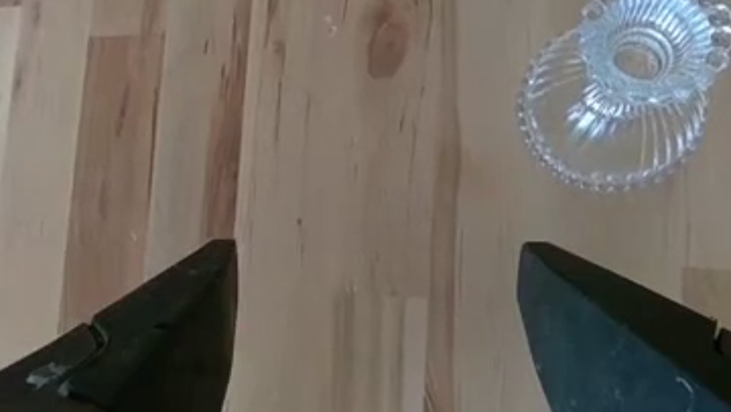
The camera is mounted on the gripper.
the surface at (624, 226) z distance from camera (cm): 26.2
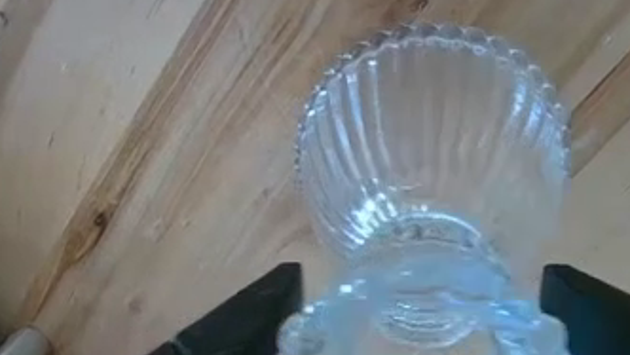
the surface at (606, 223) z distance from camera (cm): 15.6
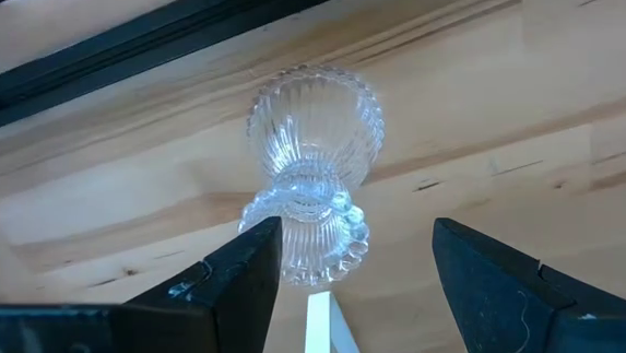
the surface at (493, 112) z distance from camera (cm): 17.3
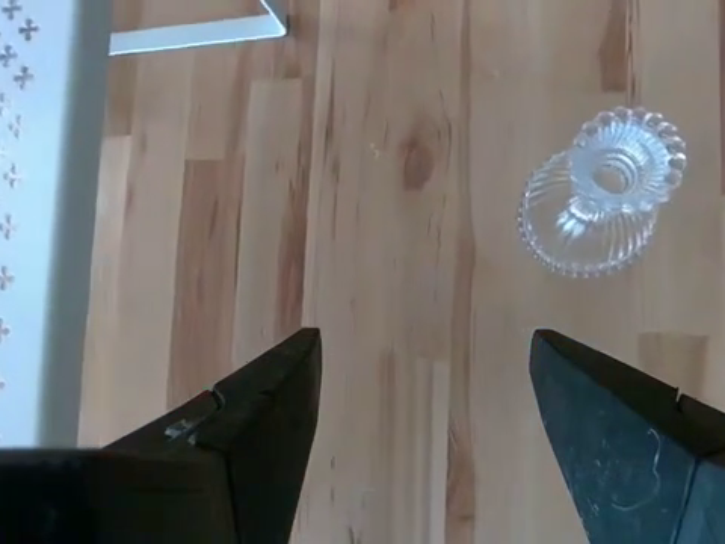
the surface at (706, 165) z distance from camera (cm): 23.9
